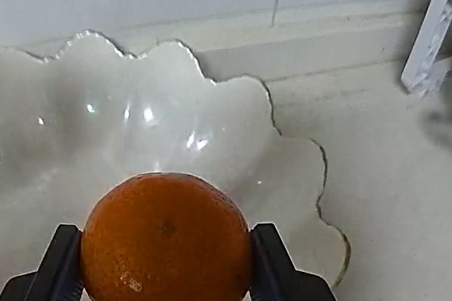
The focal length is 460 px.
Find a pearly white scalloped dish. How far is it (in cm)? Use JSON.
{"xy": [11, 156], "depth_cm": 31.6}
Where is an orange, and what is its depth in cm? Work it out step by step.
Location: (165, 244)
Edge pixels: (80, 257), (250, 257)
Size in pixels = 250 - 80 = 170 px
True size ≈ 4.1 cm
Depth = focal length · true size / size in pixels = 460 · 4.1 / 170 = 11.1 cm
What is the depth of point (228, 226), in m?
0.107
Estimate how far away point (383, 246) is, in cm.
28.1
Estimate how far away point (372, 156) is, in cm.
33.5
